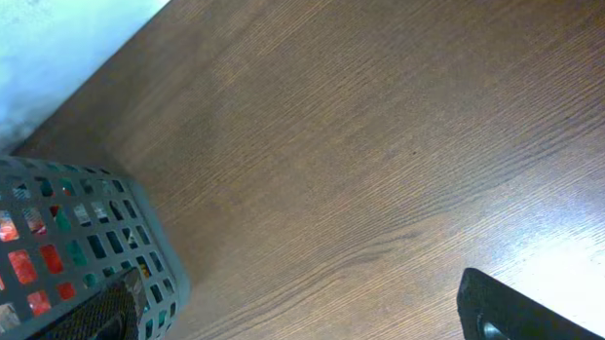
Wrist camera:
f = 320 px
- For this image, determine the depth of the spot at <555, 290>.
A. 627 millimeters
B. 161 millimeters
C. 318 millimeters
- C.
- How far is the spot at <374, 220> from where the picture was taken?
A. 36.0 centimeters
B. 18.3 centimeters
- A.
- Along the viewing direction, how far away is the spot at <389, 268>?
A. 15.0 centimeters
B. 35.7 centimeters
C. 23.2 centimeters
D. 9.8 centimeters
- B.
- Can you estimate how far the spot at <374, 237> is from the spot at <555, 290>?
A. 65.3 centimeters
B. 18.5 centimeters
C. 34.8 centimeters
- B.
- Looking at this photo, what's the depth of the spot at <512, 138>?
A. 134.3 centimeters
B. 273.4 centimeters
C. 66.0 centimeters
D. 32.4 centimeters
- D.
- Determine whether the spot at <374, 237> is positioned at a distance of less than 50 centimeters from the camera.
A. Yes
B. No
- A.
